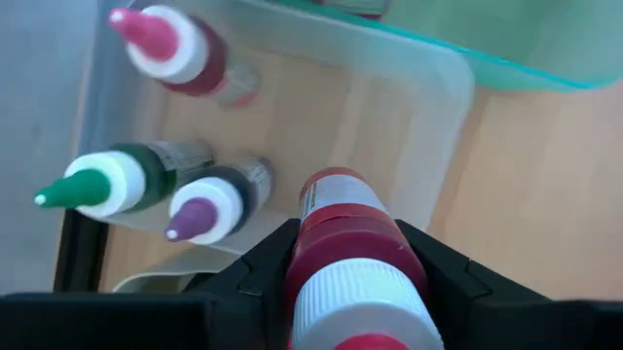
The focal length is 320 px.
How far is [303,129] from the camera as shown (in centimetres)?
21.9

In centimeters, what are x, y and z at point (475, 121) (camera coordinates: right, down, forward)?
(11.1, -3.9, 21.5)

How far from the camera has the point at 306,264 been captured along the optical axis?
0.07 meters

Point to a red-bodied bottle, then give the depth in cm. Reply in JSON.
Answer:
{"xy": [343, 242], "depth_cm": 7.2}

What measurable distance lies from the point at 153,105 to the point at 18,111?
3.99 inches

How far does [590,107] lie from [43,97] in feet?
1.25

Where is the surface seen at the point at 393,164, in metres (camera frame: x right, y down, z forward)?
(0.056, -0.009, 0.221)

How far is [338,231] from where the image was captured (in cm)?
7.3

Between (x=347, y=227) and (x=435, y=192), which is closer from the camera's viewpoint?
(x=347, y=227)

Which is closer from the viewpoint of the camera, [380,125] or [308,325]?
[308,325]

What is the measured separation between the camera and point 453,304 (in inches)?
2.51

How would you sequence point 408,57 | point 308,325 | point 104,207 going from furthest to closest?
point 408,57
point 104,207
point 308,325

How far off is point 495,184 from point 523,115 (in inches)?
1.97

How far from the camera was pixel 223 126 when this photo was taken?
0.723ft

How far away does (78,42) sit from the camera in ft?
0.71

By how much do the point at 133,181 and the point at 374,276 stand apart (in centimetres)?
11.7

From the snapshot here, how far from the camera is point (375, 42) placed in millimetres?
171

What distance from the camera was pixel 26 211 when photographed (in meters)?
0.24
